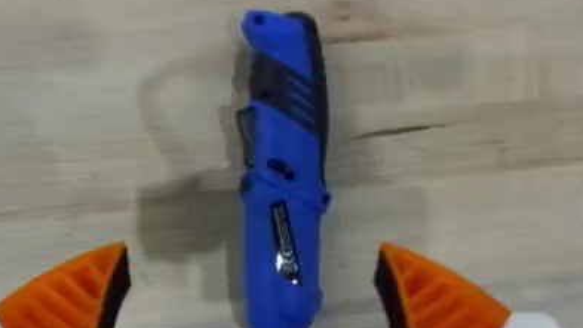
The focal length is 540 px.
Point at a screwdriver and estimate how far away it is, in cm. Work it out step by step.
Location: (285, 189)
Edges: (240, 192), (327, 190)
Size in pixels = √((327 - 240)² + (192 - 190)²) = 87 px
True size ≈ 5.2 cm
Depth = focal length · true size / size in pixels = 540 · 5.2 / 87 = 32.3 cm
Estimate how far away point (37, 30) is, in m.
0.327
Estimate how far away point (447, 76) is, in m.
0.356
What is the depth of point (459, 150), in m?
0.366
